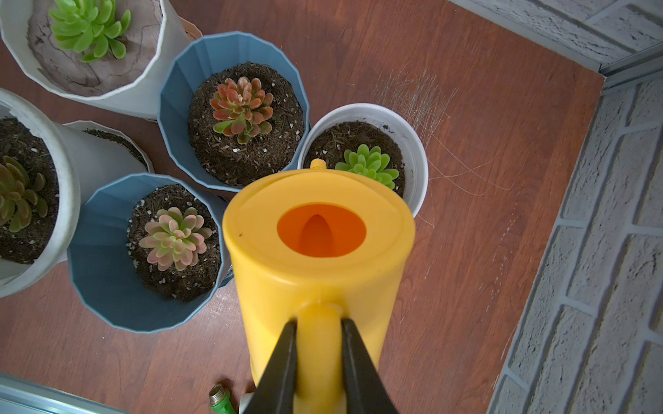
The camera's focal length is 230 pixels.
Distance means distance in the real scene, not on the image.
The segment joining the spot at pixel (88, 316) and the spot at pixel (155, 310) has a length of 191 mm.
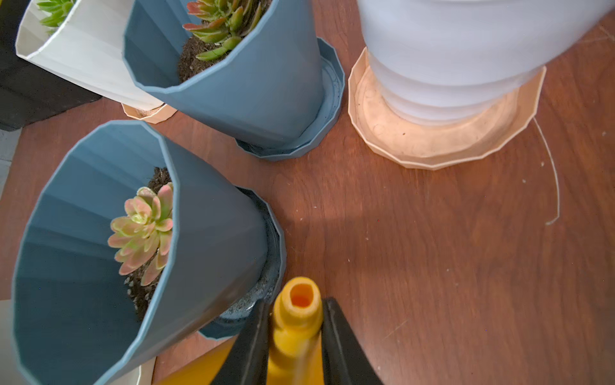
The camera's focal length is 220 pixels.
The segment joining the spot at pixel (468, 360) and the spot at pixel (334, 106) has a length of 211 mm.
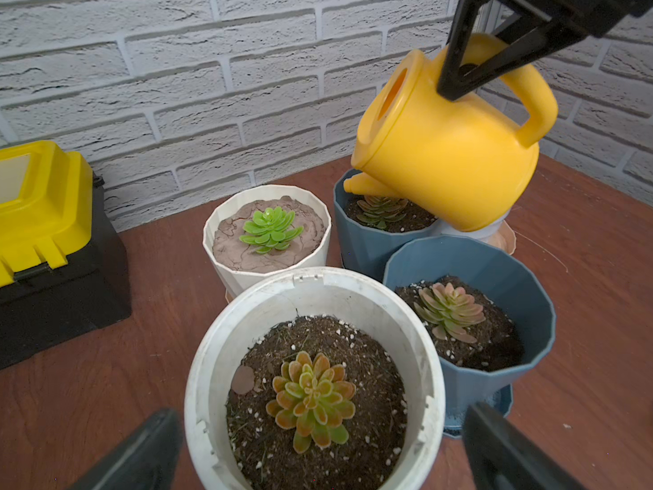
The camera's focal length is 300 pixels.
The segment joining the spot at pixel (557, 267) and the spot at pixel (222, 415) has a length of 468 mm.
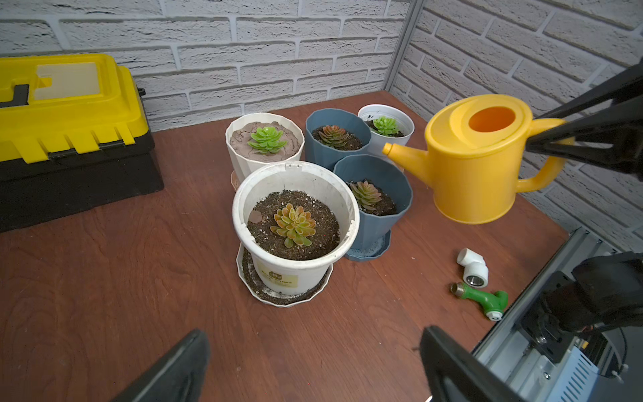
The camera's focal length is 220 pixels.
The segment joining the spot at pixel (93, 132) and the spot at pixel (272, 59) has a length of 456 mm.
